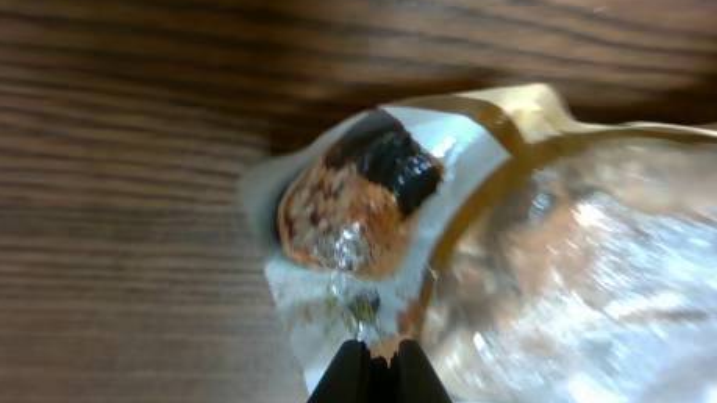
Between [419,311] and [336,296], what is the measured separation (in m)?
0.018

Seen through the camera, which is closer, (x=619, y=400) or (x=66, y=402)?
(x=619, y=400)

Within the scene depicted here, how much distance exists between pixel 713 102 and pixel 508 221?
0.204ft

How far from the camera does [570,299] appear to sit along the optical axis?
4.03 inches

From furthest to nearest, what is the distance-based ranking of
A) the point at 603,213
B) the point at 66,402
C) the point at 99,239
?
the point at 66,402
the point at 99,239
the point at 603,213

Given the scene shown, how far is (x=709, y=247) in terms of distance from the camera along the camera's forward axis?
95 millimetres

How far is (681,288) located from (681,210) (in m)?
0.018

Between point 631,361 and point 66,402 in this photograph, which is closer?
point 631,361

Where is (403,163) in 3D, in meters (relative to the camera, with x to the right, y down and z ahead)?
(0.009, -0.008, 0.101)

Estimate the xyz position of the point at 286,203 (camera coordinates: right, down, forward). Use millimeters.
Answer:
(-15, 0, 110)

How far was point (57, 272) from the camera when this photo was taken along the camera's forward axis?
0.405 feet

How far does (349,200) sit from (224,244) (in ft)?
0.125

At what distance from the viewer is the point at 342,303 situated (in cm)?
11.2

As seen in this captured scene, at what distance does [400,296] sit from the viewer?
10.9 cm

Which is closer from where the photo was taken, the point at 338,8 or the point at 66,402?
the point at 338,8

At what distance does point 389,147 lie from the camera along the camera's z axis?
0.329ft

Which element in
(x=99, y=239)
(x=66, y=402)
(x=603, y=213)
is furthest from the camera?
(x=66, y=402)

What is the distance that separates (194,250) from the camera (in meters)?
0.124

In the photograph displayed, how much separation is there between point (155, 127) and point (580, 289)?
0.310ft

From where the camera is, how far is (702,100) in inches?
4.53

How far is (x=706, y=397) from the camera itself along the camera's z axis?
4.46 inches

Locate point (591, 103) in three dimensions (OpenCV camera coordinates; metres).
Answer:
(0.053, -0.022, 0.113)

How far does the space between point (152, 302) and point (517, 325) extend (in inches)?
3.49
